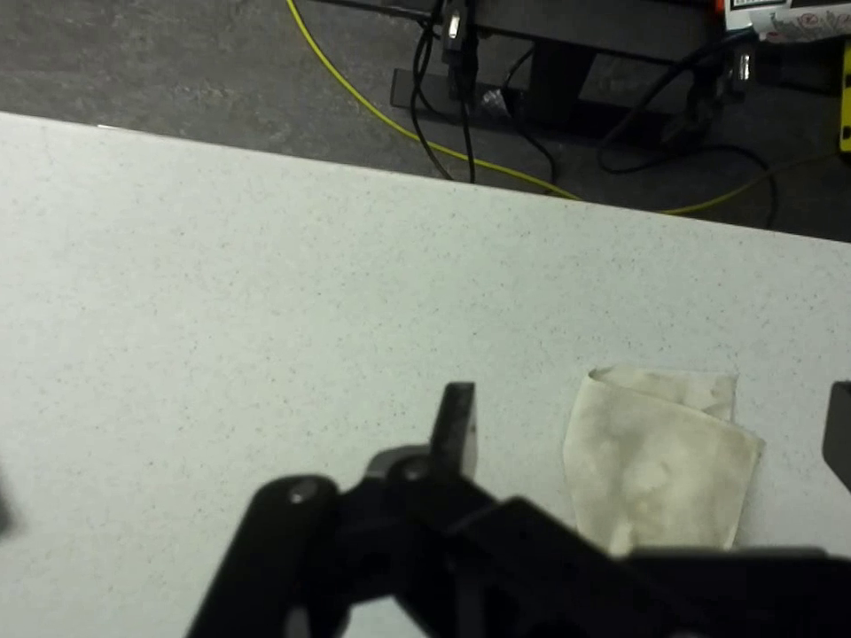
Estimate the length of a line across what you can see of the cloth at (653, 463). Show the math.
Real span ≈ 14.4 cm
Edges: (564, 455), (753, 473)
Span in pixels = √((753 - 564)² + (473 - 455)²) = 190 px
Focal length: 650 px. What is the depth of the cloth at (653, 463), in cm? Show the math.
Depth = focal length · real span / span in pixels = 650 · 14.4 / 190 = 49.3 cm
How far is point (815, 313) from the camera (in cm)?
50.5
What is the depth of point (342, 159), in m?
1.341
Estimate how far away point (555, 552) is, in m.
0.087
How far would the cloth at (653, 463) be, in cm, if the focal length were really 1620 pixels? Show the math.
Depth = focal length · real span / span in pixels = 1620 · 14.4 / 190 = 122.8 cm
